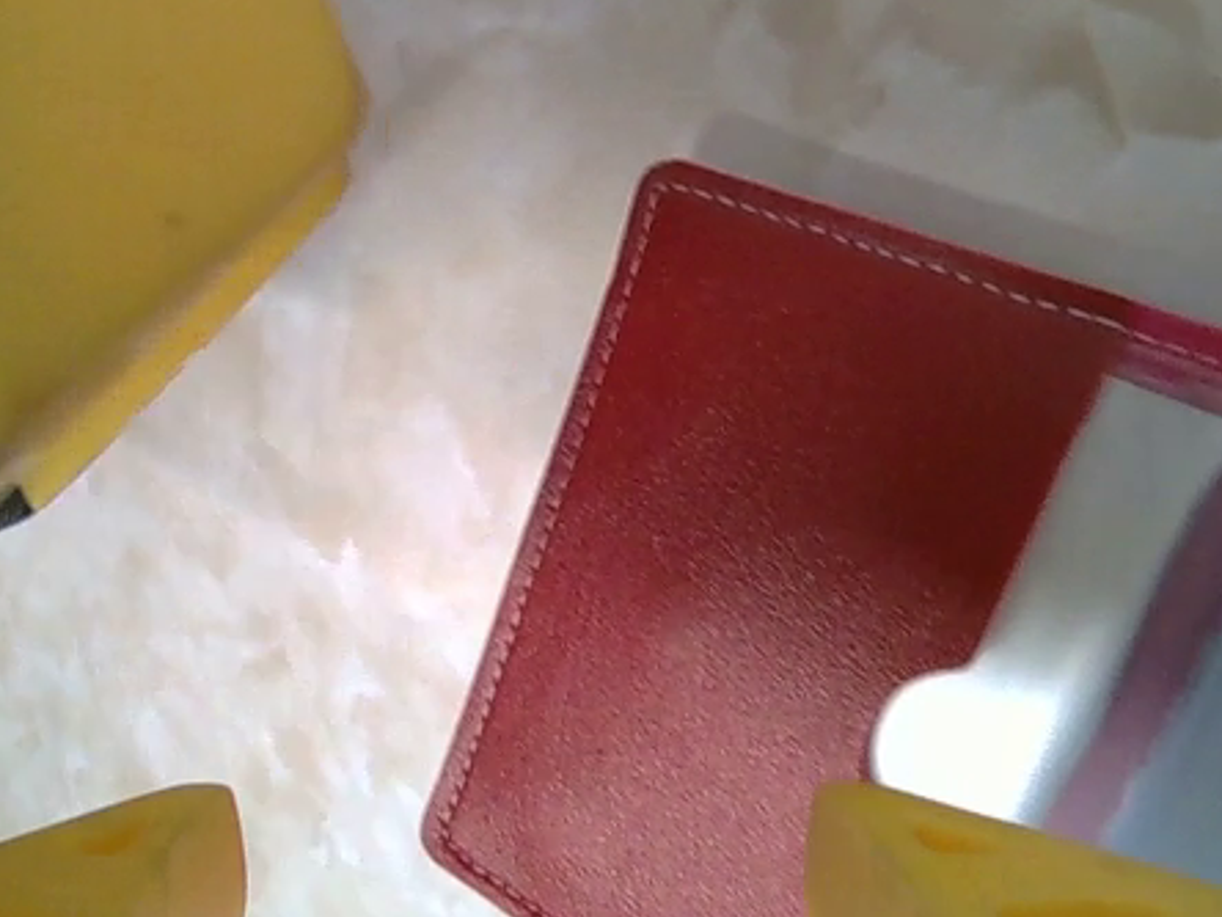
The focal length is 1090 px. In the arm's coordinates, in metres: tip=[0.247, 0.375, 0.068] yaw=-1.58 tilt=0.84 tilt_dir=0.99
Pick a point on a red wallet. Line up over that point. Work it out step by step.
Red wallet: pixel (832, 403)
Going straight down, the gripper lands at: (821, 704)
Error right in the image ≈ 0.002 m
Error up in the image ≈ 0.036 m
Image right, in the arm's axes = (cos(yaw), sin(yaw)) = (cos(-1.58), sin(-1.58)) = (-0.009, -1.000)
Image up, in the arm's axes = (-sin(yaw), cos(yaw)) = (1.000, -0.009)
Move = error right × image right + error up × image up = 0.002 × (-0.009, -1.000) + 0.036 × (1.000, -0.009) = (0.036, -0.002) m
Target = tip + move = (0.247, 0.375) + (0.036, -0.002) = (0.283, 0.373) m
Distance to move = √(0.036² + (-0.002)²) = 0.036 m
Lined up before moving (within 0.02 m)? 0.036 ≥ 0.02, so no
